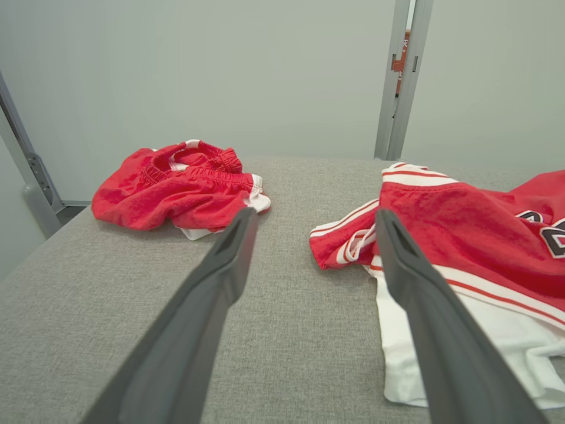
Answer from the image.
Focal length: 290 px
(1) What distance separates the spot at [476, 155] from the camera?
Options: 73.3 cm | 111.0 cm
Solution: 73.3 cm
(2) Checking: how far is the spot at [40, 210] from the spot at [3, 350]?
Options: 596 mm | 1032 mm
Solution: 596 mm
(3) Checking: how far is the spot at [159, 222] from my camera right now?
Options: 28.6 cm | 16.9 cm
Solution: 28.6 cm
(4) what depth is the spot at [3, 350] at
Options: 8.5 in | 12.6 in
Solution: 8.5 in
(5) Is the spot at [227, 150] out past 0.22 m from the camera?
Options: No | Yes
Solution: Yes
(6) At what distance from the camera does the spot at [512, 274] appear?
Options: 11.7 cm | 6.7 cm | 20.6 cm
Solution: 20.6 cm
